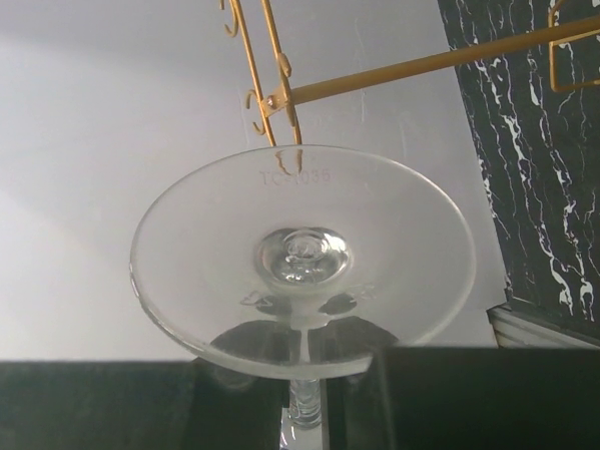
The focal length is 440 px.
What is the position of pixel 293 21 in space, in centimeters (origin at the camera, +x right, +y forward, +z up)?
(-0.9, 67.6, 31.5)

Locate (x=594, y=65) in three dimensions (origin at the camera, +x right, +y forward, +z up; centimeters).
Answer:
(28.9, 41.6, 15.6)

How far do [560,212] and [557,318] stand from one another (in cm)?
15.9

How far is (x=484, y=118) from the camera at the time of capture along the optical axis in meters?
0.614

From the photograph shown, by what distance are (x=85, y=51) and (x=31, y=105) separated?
0.108 metres

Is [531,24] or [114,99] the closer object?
[531,24]

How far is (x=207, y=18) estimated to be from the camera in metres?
0.657

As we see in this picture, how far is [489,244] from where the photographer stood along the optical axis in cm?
69.4

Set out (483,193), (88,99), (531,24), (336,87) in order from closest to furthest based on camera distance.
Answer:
(336,87), (531,24), (88,99), (483,193)

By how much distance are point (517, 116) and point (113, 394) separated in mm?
608

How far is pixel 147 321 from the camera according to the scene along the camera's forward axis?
25.91 inches

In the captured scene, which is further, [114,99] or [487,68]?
[114,99]

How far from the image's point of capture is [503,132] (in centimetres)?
58.0

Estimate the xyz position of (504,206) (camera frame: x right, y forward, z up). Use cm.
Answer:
(30.0, 62.7, 2.6)

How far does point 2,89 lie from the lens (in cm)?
61.9

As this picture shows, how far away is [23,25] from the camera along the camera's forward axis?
0.620 meters

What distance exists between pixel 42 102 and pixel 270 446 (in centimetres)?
69.4

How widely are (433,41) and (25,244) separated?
0.687 m

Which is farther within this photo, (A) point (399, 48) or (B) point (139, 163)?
(A) point (399, 48)

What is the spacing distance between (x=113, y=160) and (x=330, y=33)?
0.383 metres

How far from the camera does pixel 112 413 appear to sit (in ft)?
0.103

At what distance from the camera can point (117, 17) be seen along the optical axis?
2.094ft

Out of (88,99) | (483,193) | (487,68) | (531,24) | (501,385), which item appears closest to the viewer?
(501,385)
